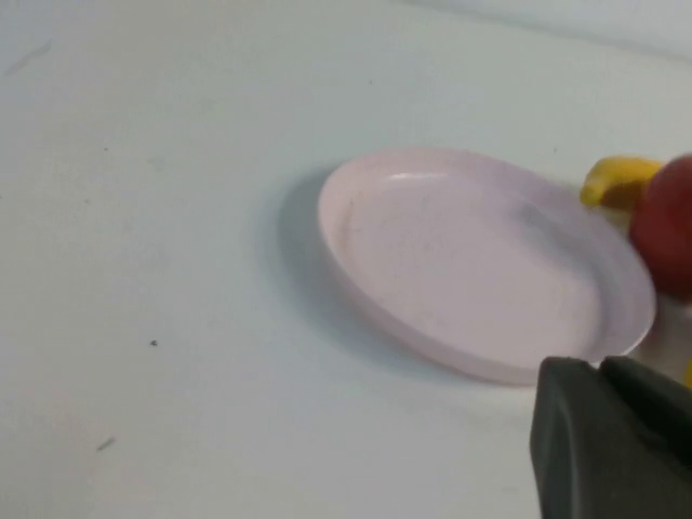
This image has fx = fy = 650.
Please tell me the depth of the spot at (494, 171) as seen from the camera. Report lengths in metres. About 0.426 metres from the camera.
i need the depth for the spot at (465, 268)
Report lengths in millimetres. It's 361 millimetres away.
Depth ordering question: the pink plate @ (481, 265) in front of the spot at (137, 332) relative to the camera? No
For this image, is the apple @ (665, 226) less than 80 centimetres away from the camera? Yes
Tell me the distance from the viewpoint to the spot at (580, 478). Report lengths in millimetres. That's 74 millimetres.
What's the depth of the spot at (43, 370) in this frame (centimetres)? Maybe 26.0 centimetres.
